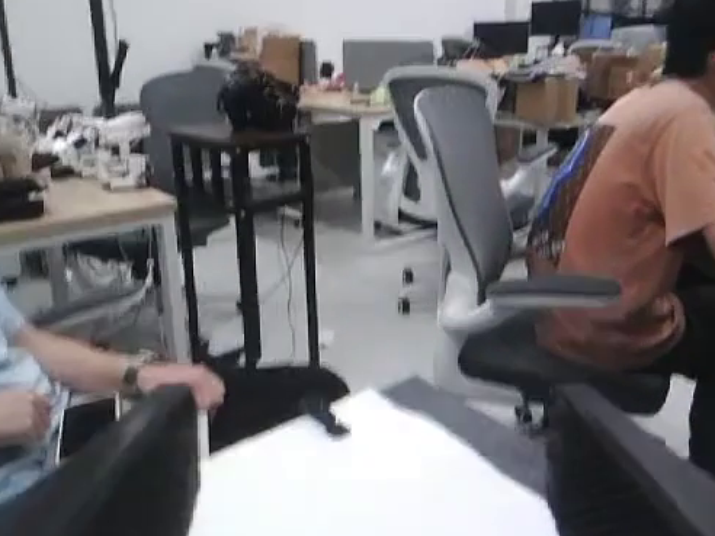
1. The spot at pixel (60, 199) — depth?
72.2 inches
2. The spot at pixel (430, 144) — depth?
57.8 inches
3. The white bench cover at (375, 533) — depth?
24.1 inches
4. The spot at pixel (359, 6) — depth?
196.1 inches
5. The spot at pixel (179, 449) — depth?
4.1 inches
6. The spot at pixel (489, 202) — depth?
67.6 inches
